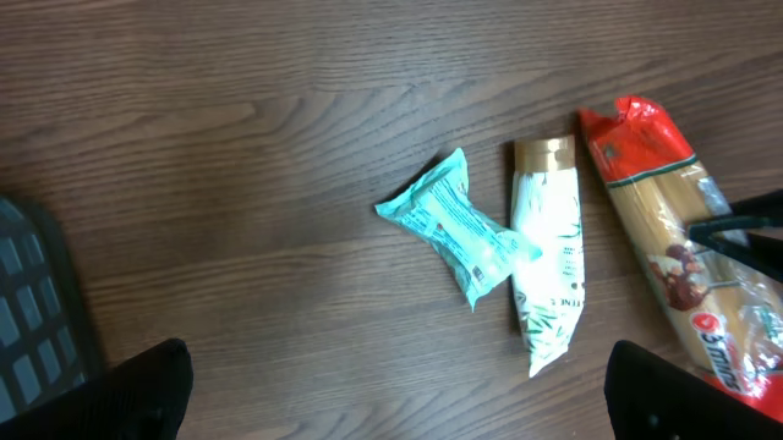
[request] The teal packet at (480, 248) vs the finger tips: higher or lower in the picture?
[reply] Higher
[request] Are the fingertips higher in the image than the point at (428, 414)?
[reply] Yes
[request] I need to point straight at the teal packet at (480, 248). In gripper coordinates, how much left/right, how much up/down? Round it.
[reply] Right: 7 centimeters, down: 9 centimeters
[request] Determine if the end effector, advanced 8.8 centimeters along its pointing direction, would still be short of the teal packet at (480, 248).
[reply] Yes
